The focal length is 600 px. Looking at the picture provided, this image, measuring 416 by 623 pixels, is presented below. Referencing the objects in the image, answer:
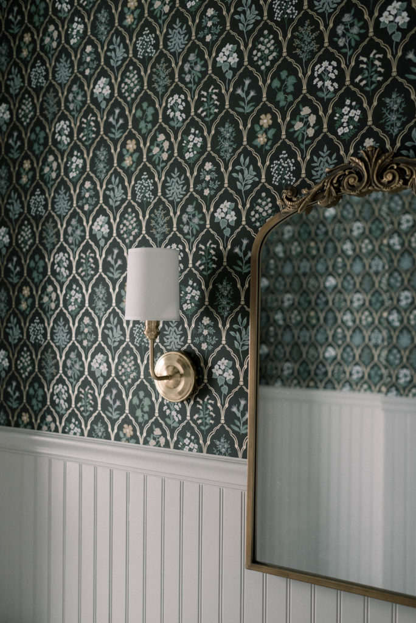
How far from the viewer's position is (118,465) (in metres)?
2.03

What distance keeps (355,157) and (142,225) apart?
750mm

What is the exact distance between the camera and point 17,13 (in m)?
2.31

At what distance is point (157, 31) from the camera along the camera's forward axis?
197 centimetres

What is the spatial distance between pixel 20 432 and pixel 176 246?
98cm

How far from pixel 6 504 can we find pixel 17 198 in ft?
3.89

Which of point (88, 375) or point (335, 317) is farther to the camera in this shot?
point (88, 375)

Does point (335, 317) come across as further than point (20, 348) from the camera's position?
No

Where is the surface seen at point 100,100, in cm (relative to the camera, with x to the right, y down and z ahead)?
(-38, -74, 210)

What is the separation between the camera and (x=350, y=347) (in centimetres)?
156

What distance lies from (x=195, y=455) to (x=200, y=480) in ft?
0.25

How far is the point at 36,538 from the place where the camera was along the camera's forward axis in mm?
2229

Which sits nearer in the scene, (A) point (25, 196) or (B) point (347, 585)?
(B) point (347, 585)

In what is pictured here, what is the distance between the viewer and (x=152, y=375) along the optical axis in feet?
6.06

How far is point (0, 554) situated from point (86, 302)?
1.07 meters

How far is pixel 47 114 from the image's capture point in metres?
2.23

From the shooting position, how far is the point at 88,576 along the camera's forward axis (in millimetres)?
2090

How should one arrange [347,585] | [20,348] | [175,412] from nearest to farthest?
1. [347,585]
2. [175,412]
3. [20,348]

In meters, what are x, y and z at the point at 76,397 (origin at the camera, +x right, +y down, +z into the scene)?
(-0.47, 0.31, 2.13)

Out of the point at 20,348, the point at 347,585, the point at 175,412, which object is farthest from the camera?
the point at 20,348

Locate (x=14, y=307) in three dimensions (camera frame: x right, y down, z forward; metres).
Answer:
(-0.75, -0.02, 2.29)

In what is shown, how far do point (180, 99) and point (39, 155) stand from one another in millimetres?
649

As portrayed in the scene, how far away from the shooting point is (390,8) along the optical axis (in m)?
1.56
